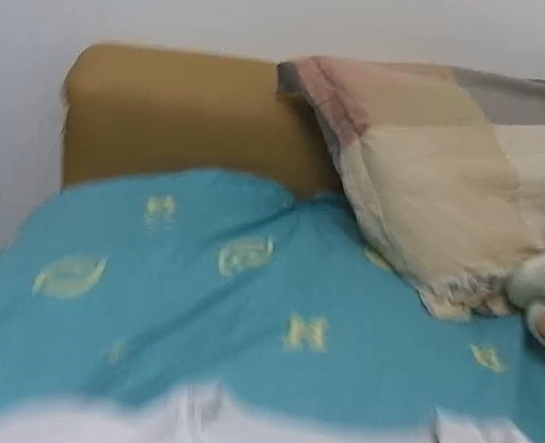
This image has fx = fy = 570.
The depth of the spot at pixel (244, 370) is four hundred twenty-two millimetres.
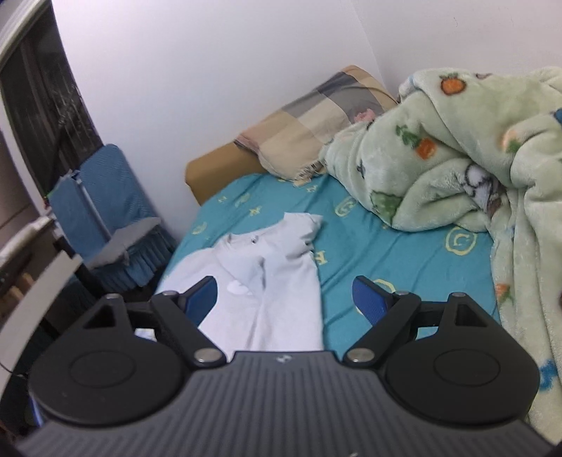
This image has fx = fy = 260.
The depth of the spot at pixel (175, 120) is one thousand one hundred eighty-three millimetres.
